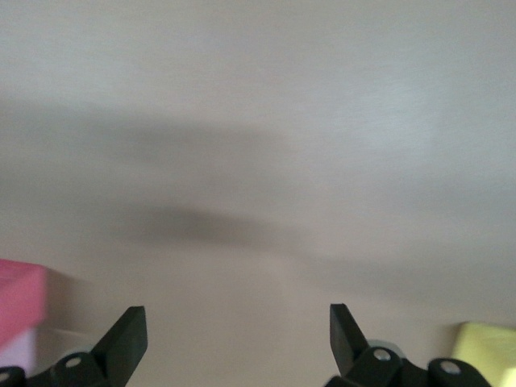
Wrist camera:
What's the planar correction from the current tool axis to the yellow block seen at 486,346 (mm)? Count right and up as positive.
214, -88

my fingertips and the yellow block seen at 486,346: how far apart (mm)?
252

